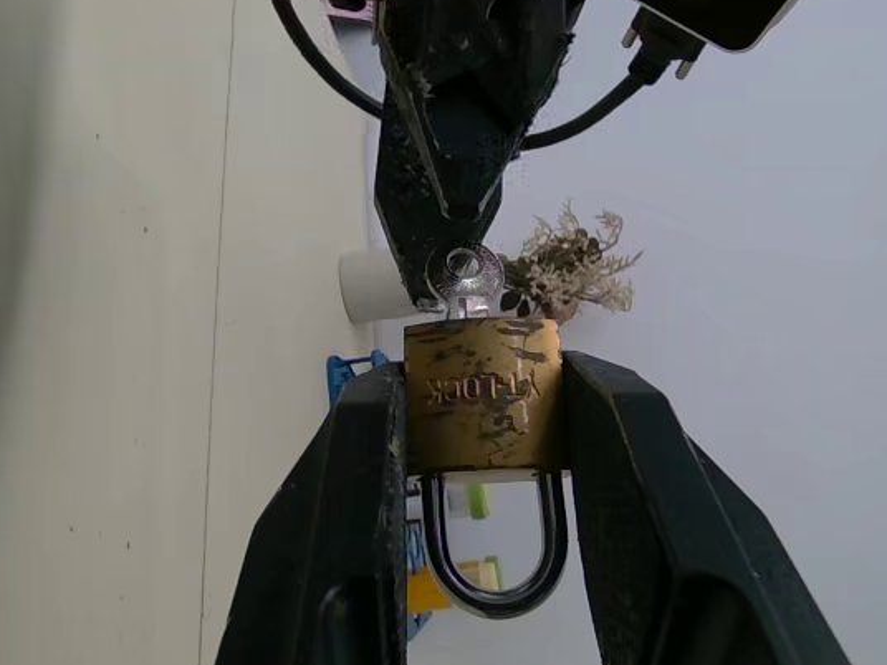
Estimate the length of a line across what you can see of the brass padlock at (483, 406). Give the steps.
Actual size ≈ 2.2 cm
Edges: (482, 318), (485, 470)
Size in the image = sqrt((485 - 482)^2 + (470 - 318)^2) = 152 px
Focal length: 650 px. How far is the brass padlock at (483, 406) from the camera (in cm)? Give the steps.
Depth = focal length * actual size / size in the image = 650 * 2.2 / 152 = 9.4 cm
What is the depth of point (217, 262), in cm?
37.0
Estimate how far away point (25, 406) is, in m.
0.21
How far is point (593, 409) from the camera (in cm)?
8.4
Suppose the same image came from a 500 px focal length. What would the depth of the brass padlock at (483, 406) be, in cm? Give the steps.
Depth = focal length * actual size / size in the image = 500 * 2.2 / 152 = 7.2 cm
